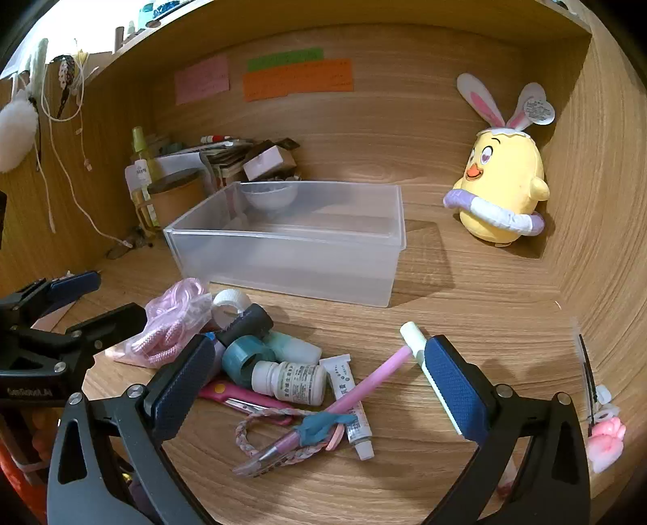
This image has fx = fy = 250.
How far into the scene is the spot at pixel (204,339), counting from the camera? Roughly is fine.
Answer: Around 10 cm
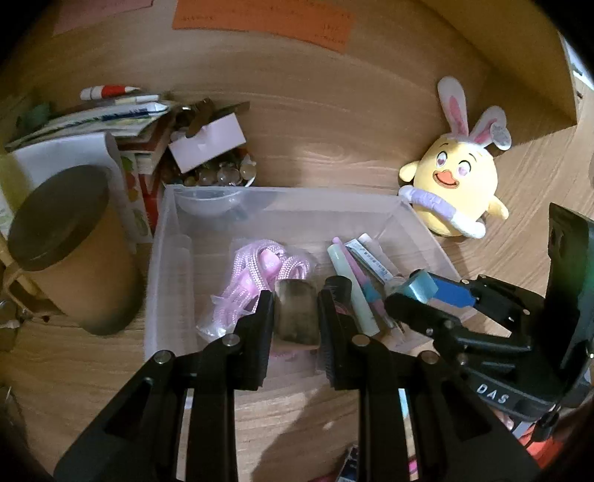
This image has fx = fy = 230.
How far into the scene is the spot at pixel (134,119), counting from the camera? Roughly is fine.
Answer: Around 12 cm
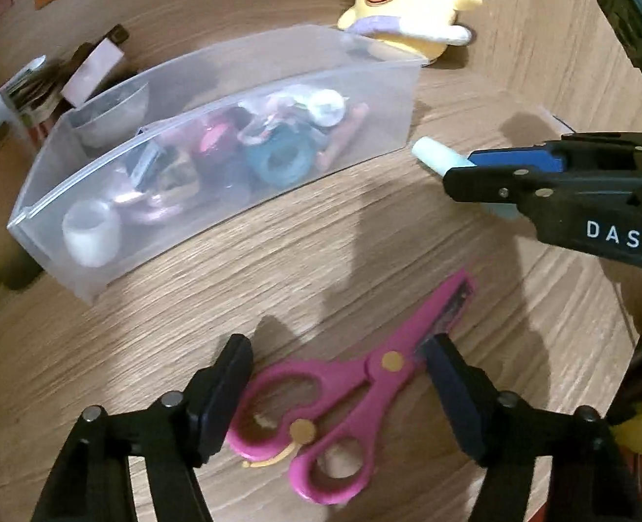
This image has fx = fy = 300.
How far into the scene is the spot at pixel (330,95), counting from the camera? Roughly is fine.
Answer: Around 15 cm
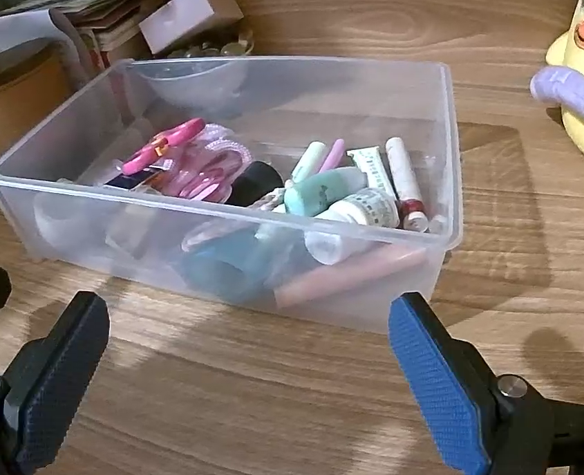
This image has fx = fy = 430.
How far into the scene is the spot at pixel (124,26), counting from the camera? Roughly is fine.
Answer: Around 33 cm
